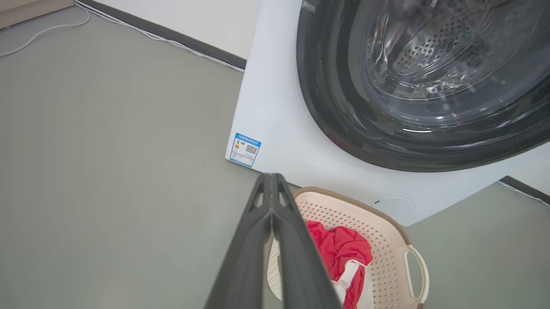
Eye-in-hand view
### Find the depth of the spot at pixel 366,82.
0.375m

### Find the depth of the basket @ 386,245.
0.502m

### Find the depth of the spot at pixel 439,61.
0.348m

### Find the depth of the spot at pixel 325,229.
0.535m

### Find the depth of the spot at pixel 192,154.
0.599m

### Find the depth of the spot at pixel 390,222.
0.495m

